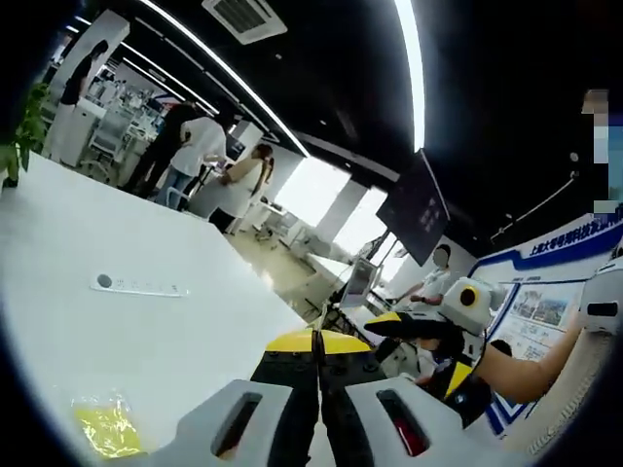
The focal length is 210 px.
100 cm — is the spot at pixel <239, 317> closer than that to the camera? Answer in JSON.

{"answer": true}

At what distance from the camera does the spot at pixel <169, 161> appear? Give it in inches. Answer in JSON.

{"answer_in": 82.5}

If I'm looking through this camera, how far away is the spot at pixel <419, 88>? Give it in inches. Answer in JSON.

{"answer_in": 50.5}

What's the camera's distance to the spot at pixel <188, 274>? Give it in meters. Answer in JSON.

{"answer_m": 0.562}

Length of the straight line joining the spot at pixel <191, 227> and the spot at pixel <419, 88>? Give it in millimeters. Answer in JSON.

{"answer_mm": 1985}

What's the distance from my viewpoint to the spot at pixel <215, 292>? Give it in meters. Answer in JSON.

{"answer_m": 0.592}

